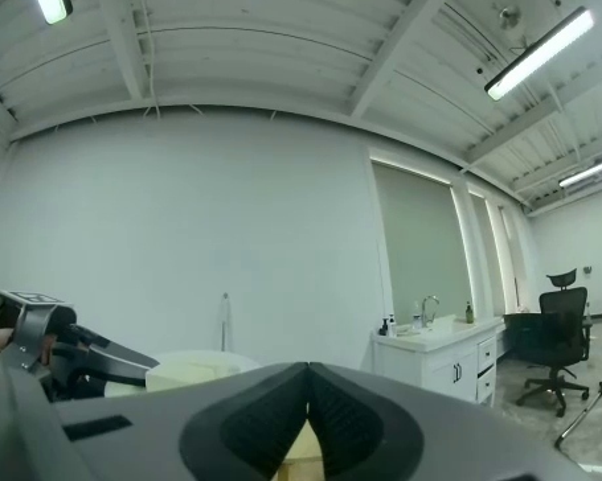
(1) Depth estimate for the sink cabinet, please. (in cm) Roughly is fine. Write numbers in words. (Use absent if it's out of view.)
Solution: eighty-two centimetres
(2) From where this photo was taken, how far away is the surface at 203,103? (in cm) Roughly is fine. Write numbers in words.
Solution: one hundred forty-three centimetres
